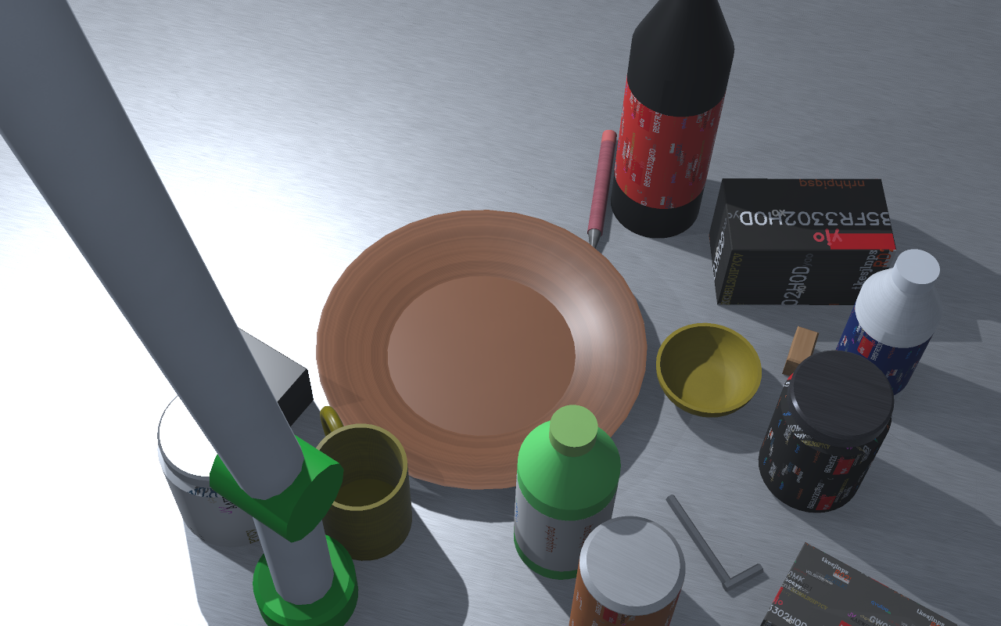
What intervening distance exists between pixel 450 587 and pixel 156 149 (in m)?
0.481

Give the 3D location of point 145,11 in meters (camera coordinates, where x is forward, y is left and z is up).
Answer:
(1.265, 0.334, 0.284)

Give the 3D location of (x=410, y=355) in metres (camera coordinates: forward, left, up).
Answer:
(1.052, 0.070, -0.033)

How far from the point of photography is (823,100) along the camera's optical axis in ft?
3.986

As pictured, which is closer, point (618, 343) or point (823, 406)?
point (823, 406)

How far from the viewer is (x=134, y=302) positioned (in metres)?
0.552

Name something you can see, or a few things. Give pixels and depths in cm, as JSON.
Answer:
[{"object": "mug", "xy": [366, 485], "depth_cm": 98.9}, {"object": "plate", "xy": [478, 340], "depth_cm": 106.1}]

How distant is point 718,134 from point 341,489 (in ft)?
1.538

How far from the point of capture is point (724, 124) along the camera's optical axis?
1.197m

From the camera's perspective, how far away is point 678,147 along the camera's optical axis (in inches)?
40.51

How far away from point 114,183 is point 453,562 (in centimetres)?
53.8

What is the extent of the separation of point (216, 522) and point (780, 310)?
1.558ft

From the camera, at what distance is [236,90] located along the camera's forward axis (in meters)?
1.211

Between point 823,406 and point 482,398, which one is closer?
point 823,406

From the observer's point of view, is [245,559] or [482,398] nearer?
[245,559]

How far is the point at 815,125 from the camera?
1198 mm

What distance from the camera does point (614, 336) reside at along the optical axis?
1.052 m

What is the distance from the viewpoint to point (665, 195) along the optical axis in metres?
1.077
